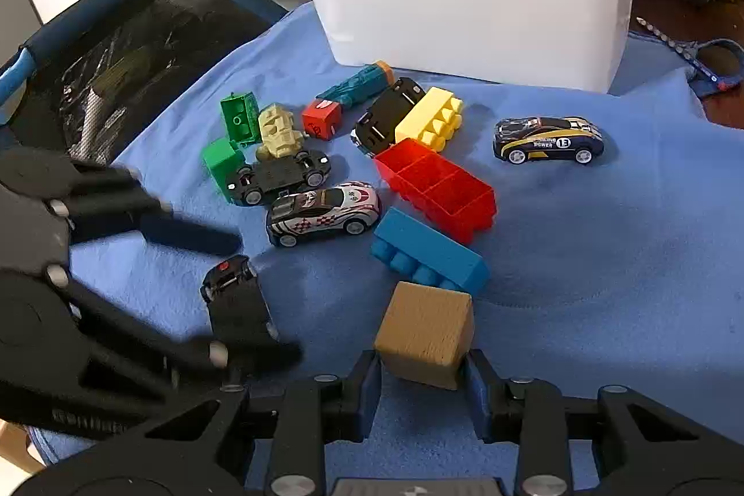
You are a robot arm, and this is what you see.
If the red block near [439, 188] is going to bump into the white checkered car near [324, 214] by moving sideways, it has to move which way in the picture, right or left?
left
If the dark blue car near [548, 140] were nudged slightly to the right in the image, would the gap between it and the blue block near [427, 257] in the photo shrink?
no
